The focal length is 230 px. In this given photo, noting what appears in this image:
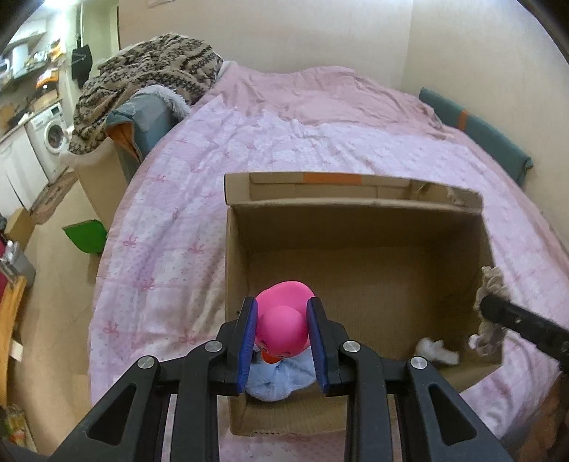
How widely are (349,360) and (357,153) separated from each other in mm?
594

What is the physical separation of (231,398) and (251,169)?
43.6 centimetres

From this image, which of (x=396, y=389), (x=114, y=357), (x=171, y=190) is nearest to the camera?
(x=396, y=389)

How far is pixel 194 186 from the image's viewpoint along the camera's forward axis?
15.46 inches

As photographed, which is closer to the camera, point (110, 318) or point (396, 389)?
point (396, 389)

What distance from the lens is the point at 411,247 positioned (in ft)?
0.916

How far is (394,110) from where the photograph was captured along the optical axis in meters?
1.001

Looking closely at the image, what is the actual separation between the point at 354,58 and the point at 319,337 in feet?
5.942

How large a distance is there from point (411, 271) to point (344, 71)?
1.387 metres

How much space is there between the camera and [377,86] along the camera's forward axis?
107.8 cm

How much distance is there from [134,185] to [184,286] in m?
0.216

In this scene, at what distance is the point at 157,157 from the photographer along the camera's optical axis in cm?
37.5

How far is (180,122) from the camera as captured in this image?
1.611ft

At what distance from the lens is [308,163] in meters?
0.531

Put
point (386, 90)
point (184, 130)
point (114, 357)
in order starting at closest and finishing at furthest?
1. point (114, 357)
2. point (184, 130)
3. point (386, 90)

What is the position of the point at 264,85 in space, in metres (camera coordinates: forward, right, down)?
(1.075, -0.109, -0.819)

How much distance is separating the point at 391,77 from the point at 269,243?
1.864 metres

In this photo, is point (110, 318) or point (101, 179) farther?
point (101, 179)

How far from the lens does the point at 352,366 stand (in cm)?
6.8

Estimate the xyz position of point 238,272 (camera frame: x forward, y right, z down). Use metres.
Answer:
(0.194, -0.040, 0.036)

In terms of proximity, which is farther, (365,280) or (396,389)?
(365,280)

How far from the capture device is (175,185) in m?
0.364

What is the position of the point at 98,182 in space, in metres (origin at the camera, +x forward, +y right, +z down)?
(0.564, -0.628, -0.178)
